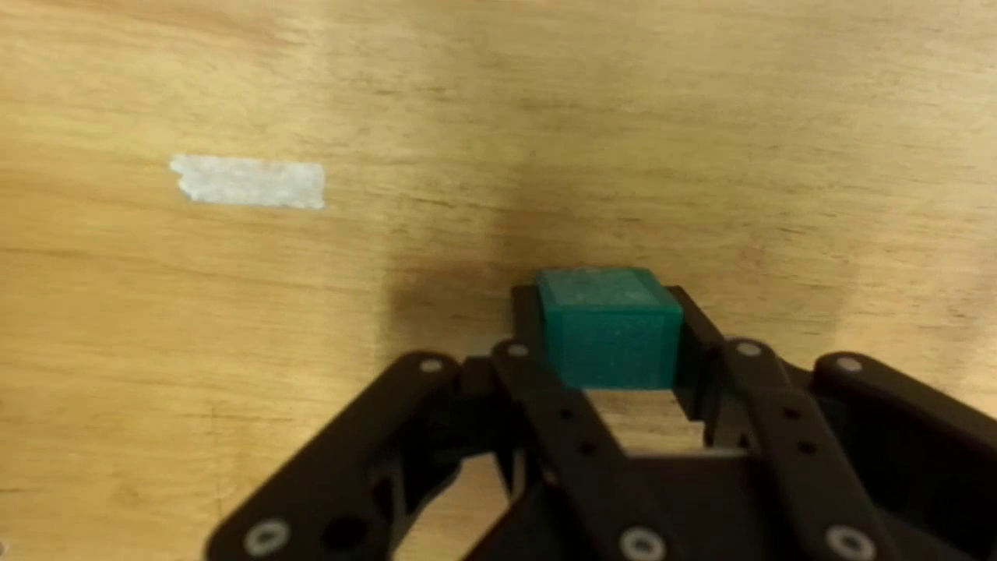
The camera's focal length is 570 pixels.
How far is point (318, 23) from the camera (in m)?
0.150
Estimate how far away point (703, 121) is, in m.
0.161
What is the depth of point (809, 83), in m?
0.158
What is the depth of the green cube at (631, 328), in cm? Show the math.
Actual size ≈ 3.5 cm
Edge pixels: (542, 328), (681, 328)
Apparent size = 681 − 542 = 139 px
Depth = focal length × actual size ÷ apparent size = 570 × 3.5 ÷ 139 = 14.4 cm
